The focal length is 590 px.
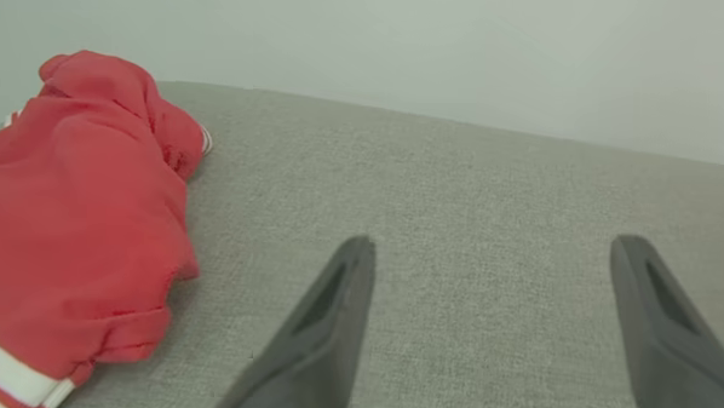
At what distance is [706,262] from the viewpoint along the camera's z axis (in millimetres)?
271

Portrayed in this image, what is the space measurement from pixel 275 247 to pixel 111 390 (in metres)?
0.09

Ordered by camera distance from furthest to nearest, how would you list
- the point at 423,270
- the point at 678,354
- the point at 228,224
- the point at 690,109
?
1. the point at 690,109
2. the point at 228,224
3. the point at 423,270
4. the point at 678,354

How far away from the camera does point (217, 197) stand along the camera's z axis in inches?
12.59

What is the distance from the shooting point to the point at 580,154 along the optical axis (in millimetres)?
381

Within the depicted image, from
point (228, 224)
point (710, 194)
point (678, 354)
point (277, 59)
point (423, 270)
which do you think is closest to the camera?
point (678, 354)

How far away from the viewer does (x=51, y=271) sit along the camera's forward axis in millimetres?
223

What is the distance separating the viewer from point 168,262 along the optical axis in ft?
0.75

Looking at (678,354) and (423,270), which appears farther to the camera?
(423,270)

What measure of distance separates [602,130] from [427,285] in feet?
1.30

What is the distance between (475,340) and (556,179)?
153 millimetres

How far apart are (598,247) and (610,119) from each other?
12.96 inches

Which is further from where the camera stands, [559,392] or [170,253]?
[170,253]

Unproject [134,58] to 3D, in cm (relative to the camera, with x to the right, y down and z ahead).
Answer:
(-22.7, -14.8, 66.2)

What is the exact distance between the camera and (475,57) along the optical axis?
0.57m

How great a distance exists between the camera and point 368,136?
395mm

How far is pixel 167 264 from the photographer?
22.7 cm

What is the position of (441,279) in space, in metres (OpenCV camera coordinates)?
(0.036, 0.034, 0.259)

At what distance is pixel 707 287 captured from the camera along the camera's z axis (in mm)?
253

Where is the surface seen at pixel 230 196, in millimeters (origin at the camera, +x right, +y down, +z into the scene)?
(-66, -3, 322)

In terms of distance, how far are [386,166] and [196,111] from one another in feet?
0.49

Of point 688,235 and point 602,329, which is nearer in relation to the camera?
point 602,329

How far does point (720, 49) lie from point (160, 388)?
21.37 inches
